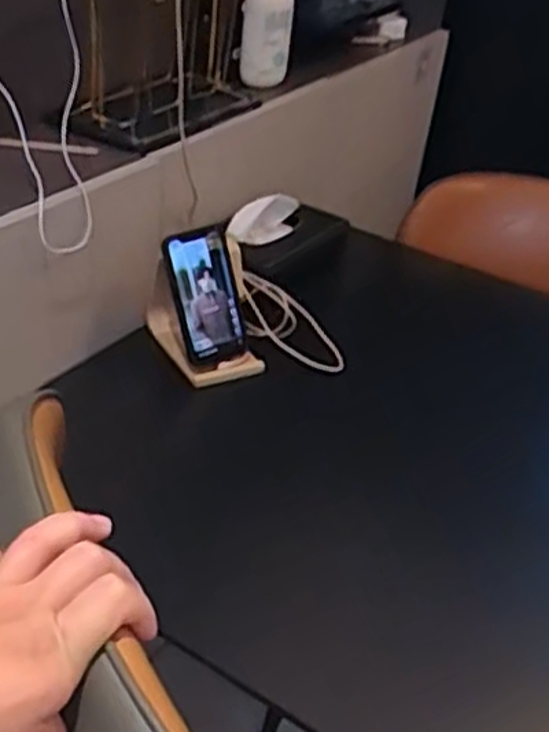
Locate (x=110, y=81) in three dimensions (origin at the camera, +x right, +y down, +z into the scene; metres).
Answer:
(-0.202, -0.347, 1.077)

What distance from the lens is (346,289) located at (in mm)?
1277

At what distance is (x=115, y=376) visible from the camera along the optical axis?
94.2 centimetres

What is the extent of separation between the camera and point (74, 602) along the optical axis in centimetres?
35.8

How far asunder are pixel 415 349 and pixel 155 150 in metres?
0.533

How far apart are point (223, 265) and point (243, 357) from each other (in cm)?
10.8

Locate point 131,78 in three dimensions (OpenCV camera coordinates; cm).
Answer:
(-17.9, -35.4, 109.2)

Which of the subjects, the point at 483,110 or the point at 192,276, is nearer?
the point at 192,276

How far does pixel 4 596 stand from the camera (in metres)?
0.357

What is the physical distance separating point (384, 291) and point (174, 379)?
441 mm

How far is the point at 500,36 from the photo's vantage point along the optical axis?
5.037 ft

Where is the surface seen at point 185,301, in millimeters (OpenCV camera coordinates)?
(-100, -71, 974)

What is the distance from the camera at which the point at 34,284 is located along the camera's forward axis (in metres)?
0.883

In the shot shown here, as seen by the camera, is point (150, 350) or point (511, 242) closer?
point (150, 350)

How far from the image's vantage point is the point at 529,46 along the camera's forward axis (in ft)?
5.045

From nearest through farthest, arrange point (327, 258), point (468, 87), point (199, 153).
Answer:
point (199, 153) → point (327, 258) → point (468, 87)

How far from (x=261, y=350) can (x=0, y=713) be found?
0.764 m

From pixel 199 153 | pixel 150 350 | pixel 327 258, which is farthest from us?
pixel 327 258

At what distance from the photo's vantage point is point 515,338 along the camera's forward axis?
1.328 m

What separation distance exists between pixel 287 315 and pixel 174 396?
17.6 centimetres

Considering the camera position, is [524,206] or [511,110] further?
[511,110]

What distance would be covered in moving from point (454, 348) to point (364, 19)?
493mm

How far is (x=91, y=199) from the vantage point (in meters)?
0.895
